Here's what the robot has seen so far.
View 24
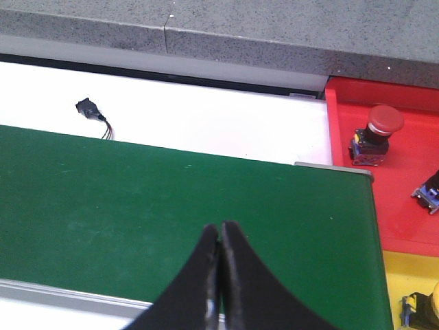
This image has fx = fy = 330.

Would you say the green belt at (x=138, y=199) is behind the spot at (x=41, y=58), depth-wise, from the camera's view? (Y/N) N
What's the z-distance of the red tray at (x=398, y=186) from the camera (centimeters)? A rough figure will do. 40 centimetres
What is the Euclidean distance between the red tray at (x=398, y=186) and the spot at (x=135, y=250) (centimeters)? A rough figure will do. 30 centimetres
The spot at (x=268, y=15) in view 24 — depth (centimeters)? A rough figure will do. 45 centimetres
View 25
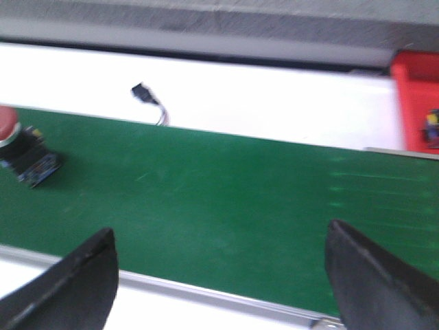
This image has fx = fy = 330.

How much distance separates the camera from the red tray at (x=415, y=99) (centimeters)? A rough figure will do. 42 centimetres
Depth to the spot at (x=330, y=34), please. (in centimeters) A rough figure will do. 39 centimetres
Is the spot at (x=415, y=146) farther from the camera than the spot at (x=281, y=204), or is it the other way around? the spot at (x=415, y=146)
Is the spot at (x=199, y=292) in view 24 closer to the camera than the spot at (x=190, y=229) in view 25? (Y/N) Y
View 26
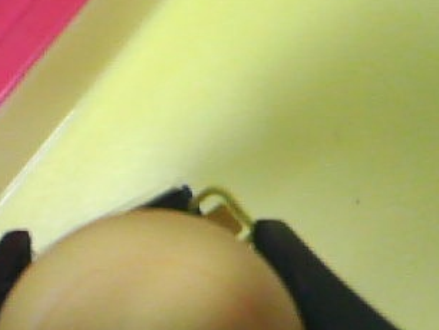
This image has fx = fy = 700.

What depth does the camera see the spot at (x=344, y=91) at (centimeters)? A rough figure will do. 23 centimetres
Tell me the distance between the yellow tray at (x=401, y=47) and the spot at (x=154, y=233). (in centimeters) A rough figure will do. 16 centimetres
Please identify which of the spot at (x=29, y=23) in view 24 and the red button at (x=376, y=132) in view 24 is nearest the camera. the red button at (x=376, y=132) in view 24
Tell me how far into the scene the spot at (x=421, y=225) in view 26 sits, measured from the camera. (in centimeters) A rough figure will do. 23 centimetres
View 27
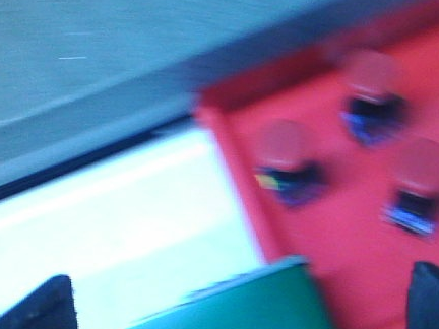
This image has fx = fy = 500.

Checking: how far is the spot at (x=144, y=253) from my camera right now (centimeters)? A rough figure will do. 40 centimetres
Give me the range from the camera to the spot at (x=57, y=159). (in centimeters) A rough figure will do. 45 centimetres
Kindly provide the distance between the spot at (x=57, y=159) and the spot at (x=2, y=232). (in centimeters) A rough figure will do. 8 centimetres
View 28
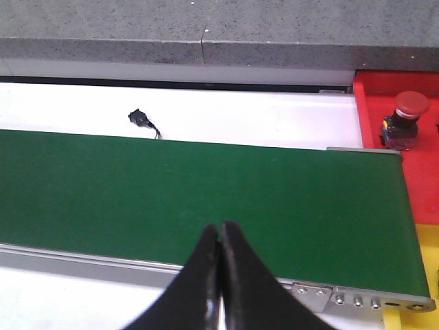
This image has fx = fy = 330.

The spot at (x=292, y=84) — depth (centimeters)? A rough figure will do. 53 centimetres
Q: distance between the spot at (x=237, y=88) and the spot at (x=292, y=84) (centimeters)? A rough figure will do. 9 centimetres
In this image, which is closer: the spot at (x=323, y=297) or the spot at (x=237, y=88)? the spot at (x=323, y=297)
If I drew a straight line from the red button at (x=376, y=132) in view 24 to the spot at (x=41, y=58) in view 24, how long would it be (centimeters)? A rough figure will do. 48 centimetres
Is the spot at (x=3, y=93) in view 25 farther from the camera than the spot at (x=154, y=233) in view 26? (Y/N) Y
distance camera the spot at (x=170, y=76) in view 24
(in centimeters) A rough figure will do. 51 centimetres
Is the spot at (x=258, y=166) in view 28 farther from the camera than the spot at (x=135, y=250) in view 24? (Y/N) Y
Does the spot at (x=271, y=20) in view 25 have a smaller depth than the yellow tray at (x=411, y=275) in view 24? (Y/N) N
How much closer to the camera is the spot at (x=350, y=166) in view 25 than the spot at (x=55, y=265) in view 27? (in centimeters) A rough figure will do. 11 centimetres
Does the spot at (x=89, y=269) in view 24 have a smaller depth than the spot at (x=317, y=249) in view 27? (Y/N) Y
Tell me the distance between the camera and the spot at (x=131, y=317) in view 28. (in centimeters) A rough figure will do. 34 centimetres
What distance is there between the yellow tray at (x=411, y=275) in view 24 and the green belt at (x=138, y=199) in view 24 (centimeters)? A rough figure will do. 27 centimetres
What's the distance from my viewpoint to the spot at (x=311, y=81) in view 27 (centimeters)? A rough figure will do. 43 centimetres
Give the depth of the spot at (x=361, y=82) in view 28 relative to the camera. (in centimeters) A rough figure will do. 49 centimetres
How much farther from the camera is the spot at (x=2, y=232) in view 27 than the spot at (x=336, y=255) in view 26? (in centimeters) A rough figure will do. 21 centimetres
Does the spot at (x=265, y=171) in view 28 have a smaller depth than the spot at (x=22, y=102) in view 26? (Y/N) N
